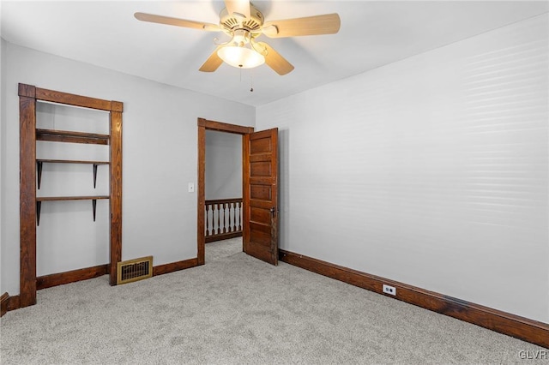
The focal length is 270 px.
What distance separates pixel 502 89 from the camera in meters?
2.31

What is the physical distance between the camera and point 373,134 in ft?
10.5

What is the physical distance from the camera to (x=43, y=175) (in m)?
3.07

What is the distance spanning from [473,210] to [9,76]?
14.8 feet

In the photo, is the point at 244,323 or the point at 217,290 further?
the point at 217,290

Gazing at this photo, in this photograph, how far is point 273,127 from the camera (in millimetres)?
4473

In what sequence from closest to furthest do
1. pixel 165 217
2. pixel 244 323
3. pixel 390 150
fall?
pixel 244 323
pixel 390 150
pixel 165 217

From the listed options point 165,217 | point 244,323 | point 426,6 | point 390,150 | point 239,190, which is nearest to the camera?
point 426,6

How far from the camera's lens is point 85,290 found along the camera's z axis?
9.94ft

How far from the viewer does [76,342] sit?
6.95 ft

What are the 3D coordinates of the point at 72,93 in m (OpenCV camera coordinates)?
(-2.21, -0.97, 3.01)

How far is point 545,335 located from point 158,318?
3161 mm

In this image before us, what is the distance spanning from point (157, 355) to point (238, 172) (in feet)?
15.3

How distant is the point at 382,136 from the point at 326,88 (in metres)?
1.08

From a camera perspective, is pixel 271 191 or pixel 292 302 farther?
pixel 271 191

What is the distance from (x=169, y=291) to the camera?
3090 millimetres

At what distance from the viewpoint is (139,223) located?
3496 mm

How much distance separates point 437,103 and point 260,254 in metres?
3.12

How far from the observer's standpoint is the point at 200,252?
405cm

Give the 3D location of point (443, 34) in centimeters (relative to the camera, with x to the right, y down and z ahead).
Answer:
(150, -131, 242)

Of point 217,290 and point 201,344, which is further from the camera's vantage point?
point 217,290

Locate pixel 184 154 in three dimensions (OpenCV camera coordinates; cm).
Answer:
(-128, -40, 391)

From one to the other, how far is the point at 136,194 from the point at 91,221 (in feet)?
2.05
